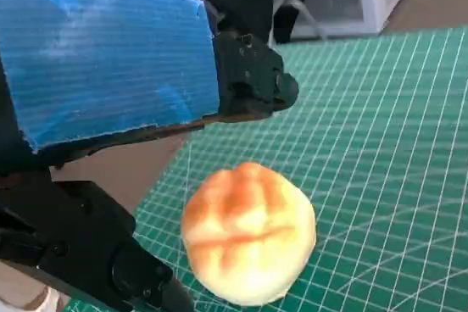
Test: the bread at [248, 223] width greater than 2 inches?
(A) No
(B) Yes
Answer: (B) Yes
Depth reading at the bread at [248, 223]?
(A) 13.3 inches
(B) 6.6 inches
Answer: (B) 6.6 inches
